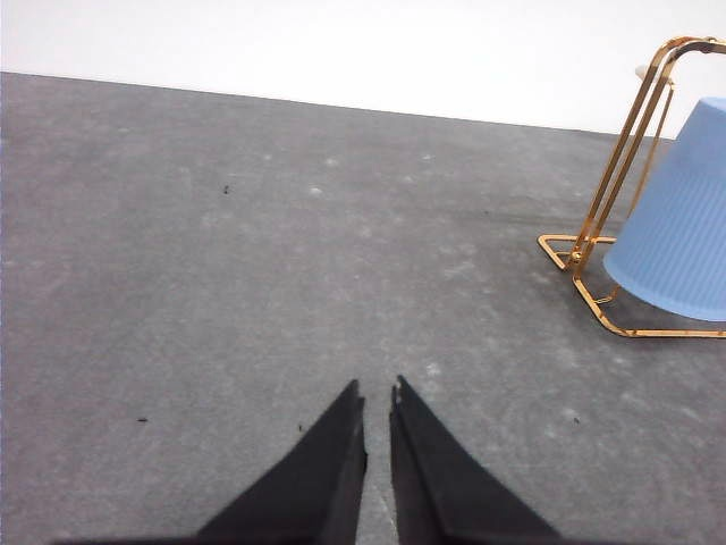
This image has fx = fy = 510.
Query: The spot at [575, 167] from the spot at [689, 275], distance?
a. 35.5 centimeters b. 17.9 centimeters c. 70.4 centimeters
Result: a.
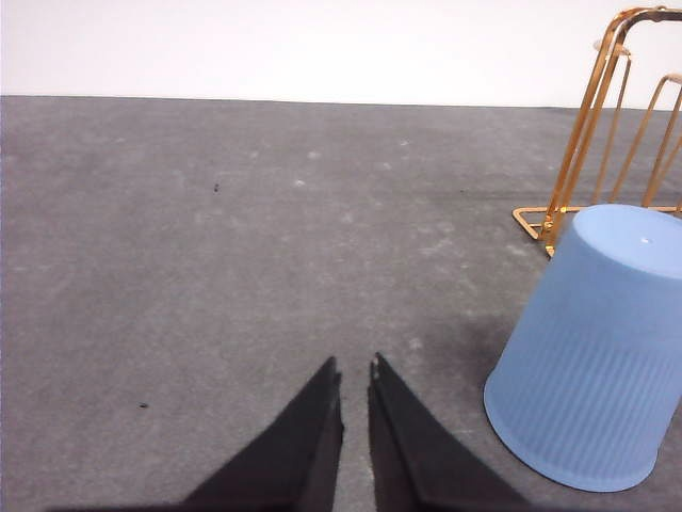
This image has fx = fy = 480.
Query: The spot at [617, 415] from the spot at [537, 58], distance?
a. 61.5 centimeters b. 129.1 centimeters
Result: a.
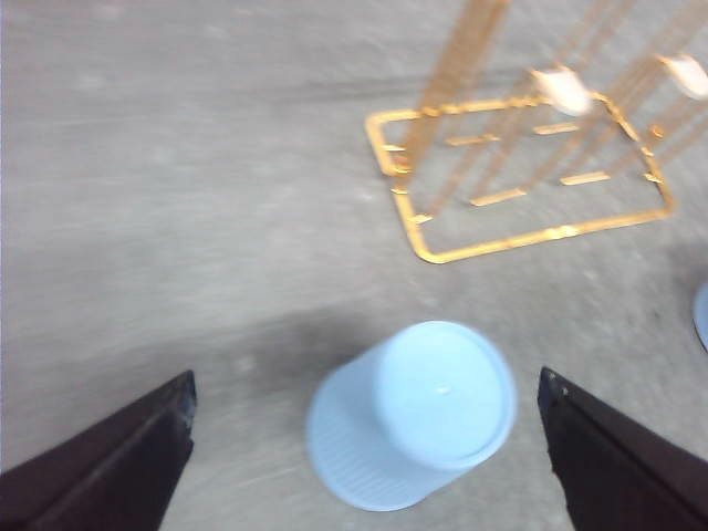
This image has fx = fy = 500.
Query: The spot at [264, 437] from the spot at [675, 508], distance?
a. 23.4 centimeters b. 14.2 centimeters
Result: a.
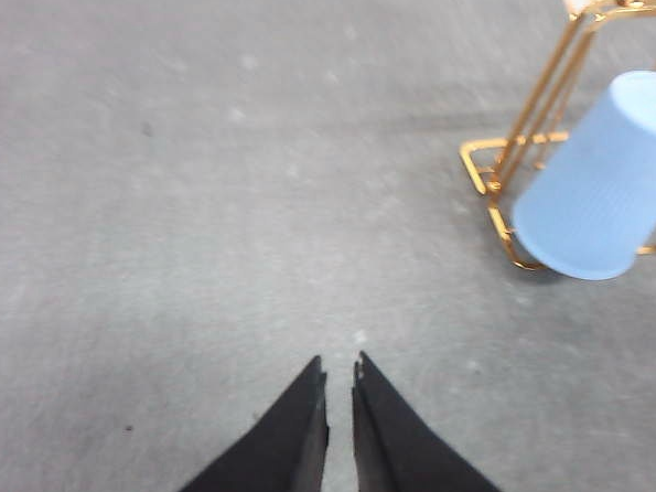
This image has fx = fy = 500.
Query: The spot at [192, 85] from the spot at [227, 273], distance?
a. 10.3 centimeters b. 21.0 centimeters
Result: b.
